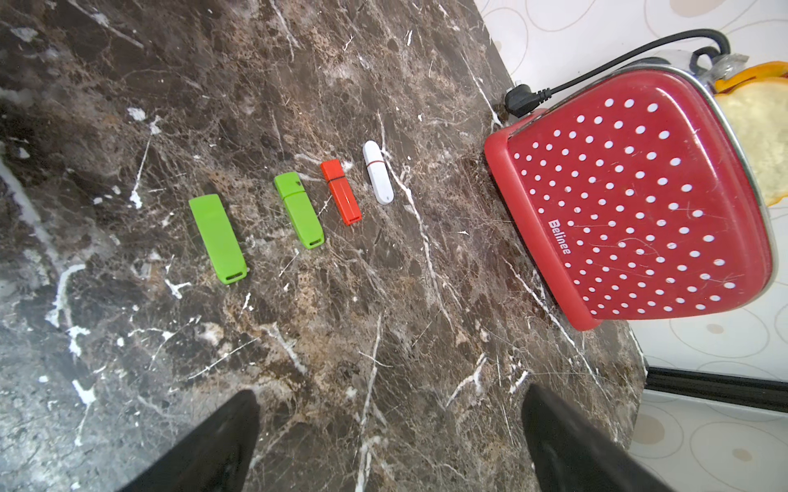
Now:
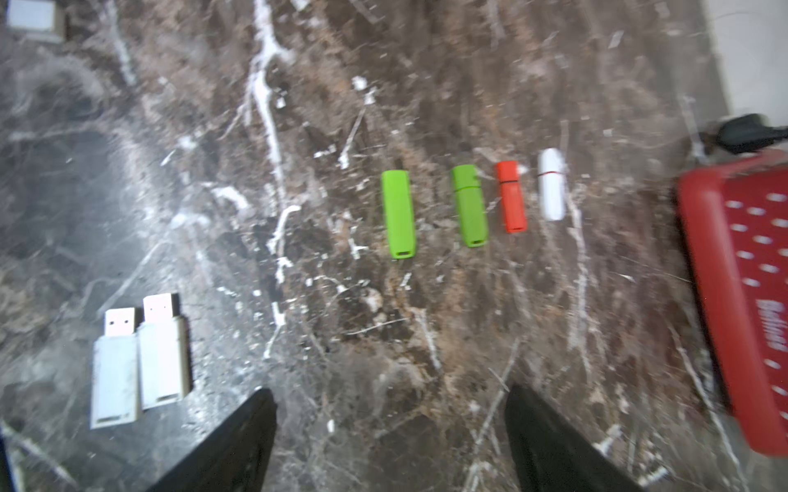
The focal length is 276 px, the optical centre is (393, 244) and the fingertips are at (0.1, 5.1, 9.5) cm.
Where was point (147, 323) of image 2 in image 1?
out of view
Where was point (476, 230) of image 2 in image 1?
[311, 232]
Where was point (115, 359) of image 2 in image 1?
out of view
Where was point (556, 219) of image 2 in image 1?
[390, 201]
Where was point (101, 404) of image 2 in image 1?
out of view
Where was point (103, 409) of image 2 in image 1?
out of view
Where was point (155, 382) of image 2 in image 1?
out of view
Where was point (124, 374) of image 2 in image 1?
out of view
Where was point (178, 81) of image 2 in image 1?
out of view
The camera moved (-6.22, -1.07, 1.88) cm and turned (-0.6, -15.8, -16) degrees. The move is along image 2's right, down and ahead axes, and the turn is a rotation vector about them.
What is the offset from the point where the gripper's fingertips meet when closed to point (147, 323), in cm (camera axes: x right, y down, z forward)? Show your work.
Match in image 1: out of view, so can't triangulate
Depth by eye: about 14.6 cm
Right of the camera: about -13.1 cm
Down from the camera: about 3.9 cm
Offset = (right, down, depth) - fingertips = (-13.1, 3.9, 14.6) - (0.1, 5.1, 9.5) = (-13.2, -1.2, 5.1) cm
Is that point where the fingertips would close? no
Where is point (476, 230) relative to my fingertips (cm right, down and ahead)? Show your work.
Match in image 1: (311, 232)
Lens distortion: small
Without the rotation = (311, 232) rotated by (0.6, 15.8, 16) degrees = (395, 219)
Shift in x = 395 - 476 = -81 px
Pixels from centre = 395 - 393 = 2 px
Depth = (focal length * move right - pixels from centre * move ahead) / shift = (276 * (-6.22) - 2 * 1.88) / (-81) = (-1716.72 - 3.76) / (-81) = -1720.48 / (-81) = 21.2 cm
Right of the camera = (x - centre x) * depth / focal length = (476 - 393) * 21.2 / 276 = 6.4 cm
Down from the camera = (y - centre y) * depth / focal length = (230 - 244) * 21.2 / 276 = -1.1 cm
Offset = (right, down, depth) - fingertips = (6.4, -1.1, 21.2) - (0.1, 5.1, 9.5) = (6.3, -6.2, 11.7) cm
Is that point where the fingertips would close? no
